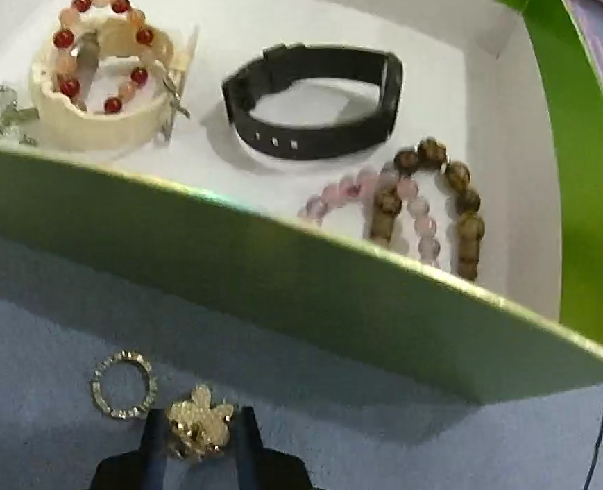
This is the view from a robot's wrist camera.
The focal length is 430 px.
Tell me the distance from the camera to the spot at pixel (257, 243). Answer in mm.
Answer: around 84mm
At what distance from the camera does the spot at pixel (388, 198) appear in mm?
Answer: around 154mm
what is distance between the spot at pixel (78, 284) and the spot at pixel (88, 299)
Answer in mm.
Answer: around 7mm
